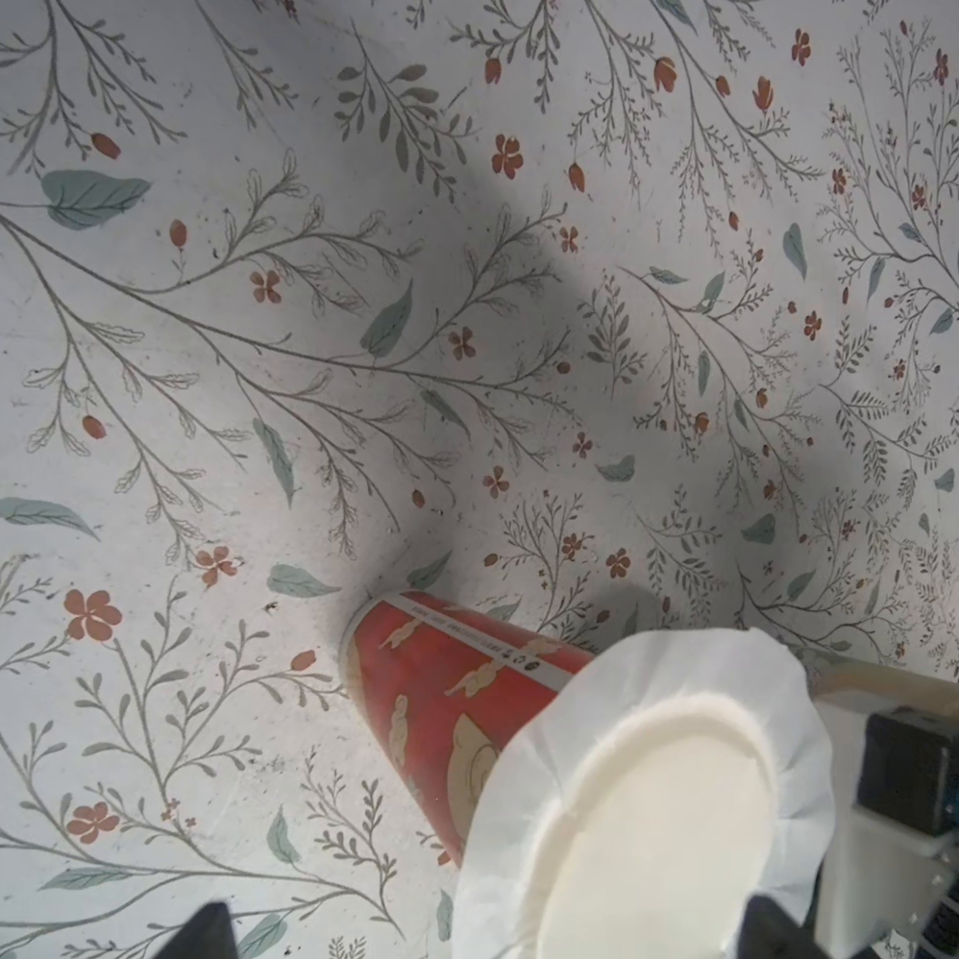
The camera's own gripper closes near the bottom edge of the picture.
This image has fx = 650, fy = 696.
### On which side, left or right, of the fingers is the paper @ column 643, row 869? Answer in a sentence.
Compared with the jaws, the paper @ column 643, row 869 is off to the right.

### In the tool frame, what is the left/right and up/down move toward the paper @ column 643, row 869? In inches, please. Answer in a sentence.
The in-plane displacement from the gripper axis to the paper @ column 643, row 869 amounts to 1.5 inches right and 1.5 inches down.

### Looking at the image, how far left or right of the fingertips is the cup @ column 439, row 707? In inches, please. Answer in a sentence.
The horizontal offset in the image from the tool tip to the cup @ column 439, row 707 is 0.5 inches left.

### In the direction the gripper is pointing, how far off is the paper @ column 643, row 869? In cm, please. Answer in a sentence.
The paper @ column 643, row 869 lies ahead of the gripper tips, along the gripper axis, by 4.1 centimetres.

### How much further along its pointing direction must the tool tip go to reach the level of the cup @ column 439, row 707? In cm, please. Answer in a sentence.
Looking down the gripper's axis, the fingertips are behind the cup @ column 439, row 707 by 9.7 centimetres.

